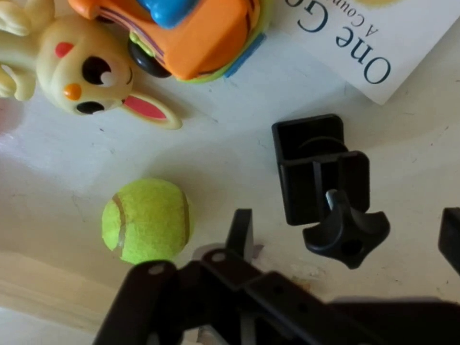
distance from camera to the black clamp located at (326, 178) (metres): 0.204
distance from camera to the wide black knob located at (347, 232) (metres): 0.162
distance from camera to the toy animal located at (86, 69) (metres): 0.189
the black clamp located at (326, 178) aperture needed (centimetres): 5.4
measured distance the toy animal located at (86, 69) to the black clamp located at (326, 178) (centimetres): 14.4
